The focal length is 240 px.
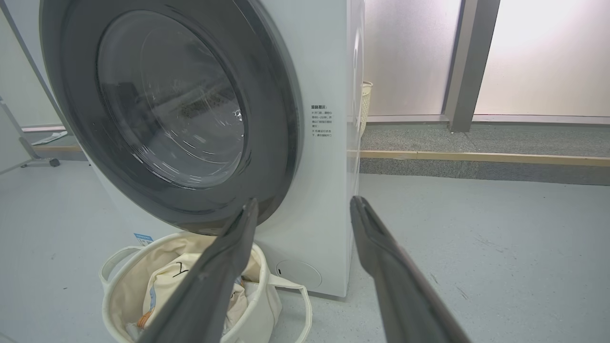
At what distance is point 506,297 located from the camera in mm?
535

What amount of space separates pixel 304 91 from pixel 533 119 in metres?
1.290

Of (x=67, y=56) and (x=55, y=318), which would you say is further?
(x=55, y=318)

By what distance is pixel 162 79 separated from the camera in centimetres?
43.0

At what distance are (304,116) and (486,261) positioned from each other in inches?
26.00

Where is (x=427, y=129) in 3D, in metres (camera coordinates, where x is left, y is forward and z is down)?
(-0.616, 1.151, -0.204)

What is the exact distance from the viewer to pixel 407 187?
967mm

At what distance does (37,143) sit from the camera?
164.7 centimetres

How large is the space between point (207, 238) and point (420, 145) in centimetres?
91.1

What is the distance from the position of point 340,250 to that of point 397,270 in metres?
0.421

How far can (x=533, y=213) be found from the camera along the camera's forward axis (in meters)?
0.758

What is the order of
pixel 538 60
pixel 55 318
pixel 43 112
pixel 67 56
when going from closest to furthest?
pixel 67 56
pixel 55 318
pixel 538 60
pixel 43 112

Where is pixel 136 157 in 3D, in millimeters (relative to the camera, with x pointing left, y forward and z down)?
(352, 498, -29)

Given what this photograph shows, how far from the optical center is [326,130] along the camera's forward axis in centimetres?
34.9

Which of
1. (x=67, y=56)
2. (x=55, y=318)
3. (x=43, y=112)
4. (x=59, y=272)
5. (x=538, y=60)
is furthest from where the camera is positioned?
(x=43, y=112)

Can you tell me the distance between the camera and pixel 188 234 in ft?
1.778

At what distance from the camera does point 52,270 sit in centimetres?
75.8

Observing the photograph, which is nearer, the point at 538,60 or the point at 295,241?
the point at 295,241

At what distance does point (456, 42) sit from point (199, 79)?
1161 mm

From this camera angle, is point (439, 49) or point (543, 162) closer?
point (543, 162)

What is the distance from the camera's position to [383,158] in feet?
3.368

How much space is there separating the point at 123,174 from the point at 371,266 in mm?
580

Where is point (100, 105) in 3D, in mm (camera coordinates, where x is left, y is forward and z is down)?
(397, 454, -129)
